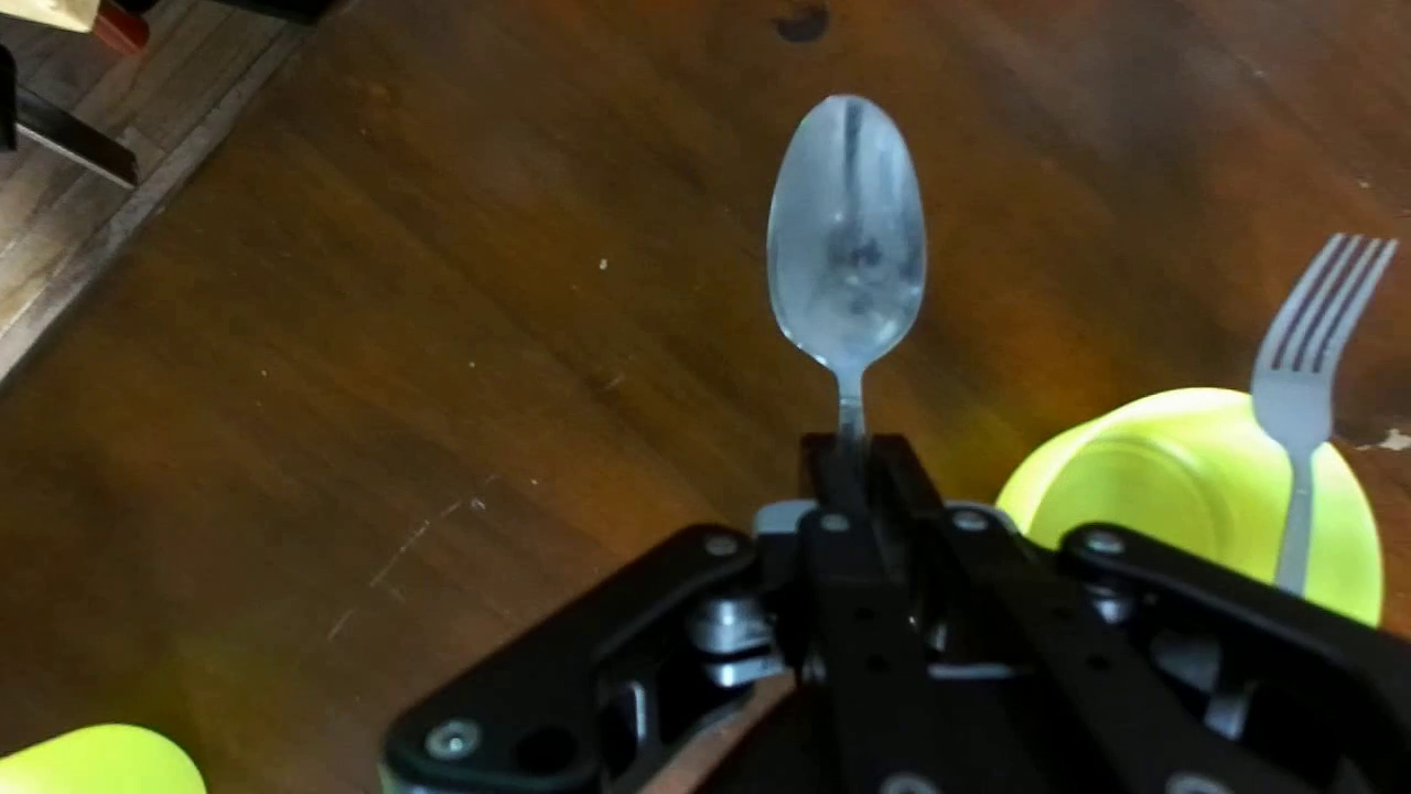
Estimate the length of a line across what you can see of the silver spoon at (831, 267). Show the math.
Actual span: about 3.3 cm
Edge pixels: (766, 267), (925, 267)
Apparent span = 925 - 766 = 159 px
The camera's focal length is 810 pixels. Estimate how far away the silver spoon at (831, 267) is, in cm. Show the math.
Depth = focal length * actual span / apparent span = 810 * 3.3 / 159 = 16.8 cm
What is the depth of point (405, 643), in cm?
26.2
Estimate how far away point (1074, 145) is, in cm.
28.6
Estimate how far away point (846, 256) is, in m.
0.165
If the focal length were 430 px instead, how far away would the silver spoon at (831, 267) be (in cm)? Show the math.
Depth = focal length * actual span / apparent span = 430 * 3.3 / 159 = 8.9 cm
